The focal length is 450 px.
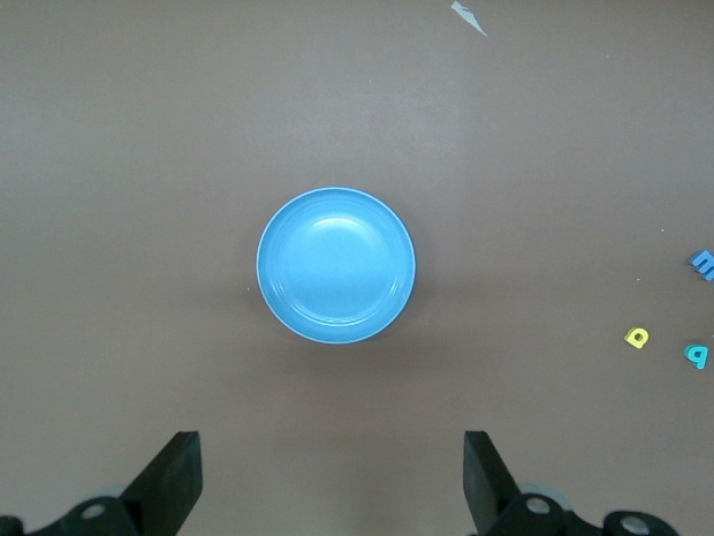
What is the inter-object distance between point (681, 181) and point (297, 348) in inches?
21.03

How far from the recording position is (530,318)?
1.916 feet

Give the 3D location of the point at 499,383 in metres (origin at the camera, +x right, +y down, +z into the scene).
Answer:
(0.193, 0.156, 0.599)

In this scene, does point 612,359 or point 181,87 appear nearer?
point 181,87

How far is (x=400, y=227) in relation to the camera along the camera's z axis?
1.793ft

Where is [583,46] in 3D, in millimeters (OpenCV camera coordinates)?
(271, -265, 529)

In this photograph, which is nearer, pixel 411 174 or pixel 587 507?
pixel 411 174

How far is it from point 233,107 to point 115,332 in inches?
13.22

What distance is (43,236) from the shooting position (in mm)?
581

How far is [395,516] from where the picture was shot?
635 millimetres

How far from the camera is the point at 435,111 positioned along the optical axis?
54.5cm

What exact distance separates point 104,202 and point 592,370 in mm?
679

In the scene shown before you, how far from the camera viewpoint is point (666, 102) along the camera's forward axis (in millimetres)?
537

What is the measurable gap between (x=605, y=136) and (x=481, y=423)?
405 mm

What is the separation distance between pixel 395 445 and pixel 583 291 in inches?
12.88

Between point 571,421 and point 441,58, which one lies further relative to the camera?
point 571,421

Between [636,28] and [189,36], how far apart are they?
53.3 centimetres

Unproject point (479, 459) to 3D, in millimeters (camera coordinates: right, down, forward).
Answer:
(36, 56, 130)

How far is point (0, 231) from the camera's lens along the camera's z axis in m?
0.581

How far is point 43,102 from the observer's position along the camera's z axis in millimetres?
554

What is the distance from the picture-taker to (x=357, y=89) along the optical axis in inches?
21.37
